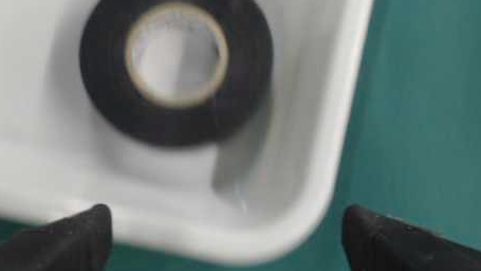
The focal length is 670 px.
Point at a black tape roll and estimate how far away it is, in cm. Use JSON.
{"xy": [209, 120], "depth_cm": 24.3}
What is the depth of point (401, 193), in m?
0.26
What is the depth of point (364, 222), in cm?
14.5
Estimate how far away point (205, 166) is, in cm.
26.0
